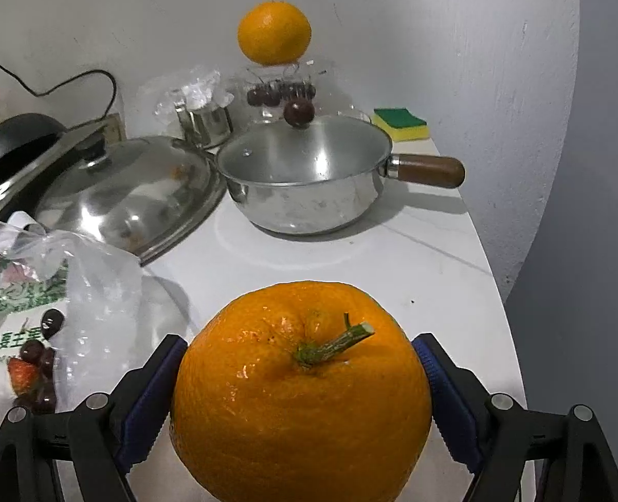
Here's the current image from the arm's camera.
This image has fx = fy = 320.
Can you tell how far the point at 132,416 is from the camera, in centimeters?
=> Roughly 6.6cm.
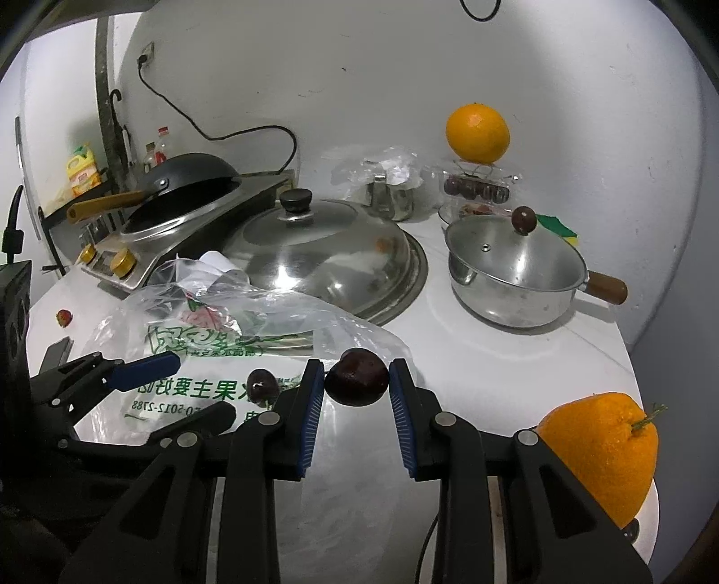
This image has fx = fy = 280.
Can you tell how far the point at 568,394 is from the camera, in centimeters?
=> Roughly 18.3cm.
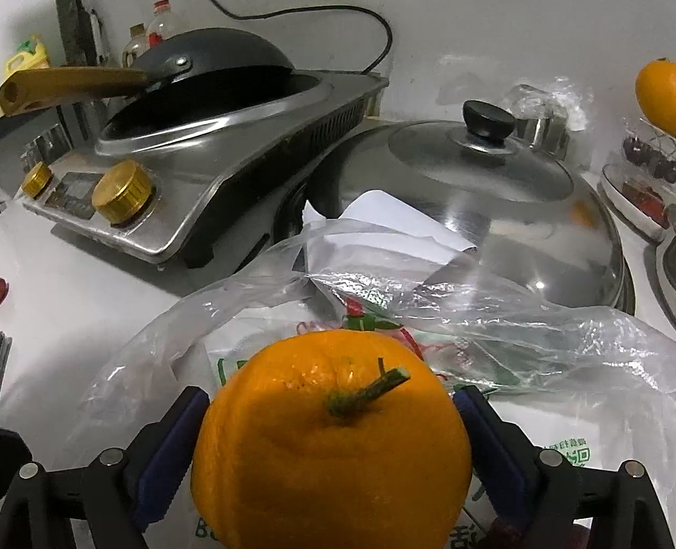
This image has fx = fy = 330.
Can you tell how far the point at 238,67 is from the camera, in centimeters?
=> Roughly 32.9cm.
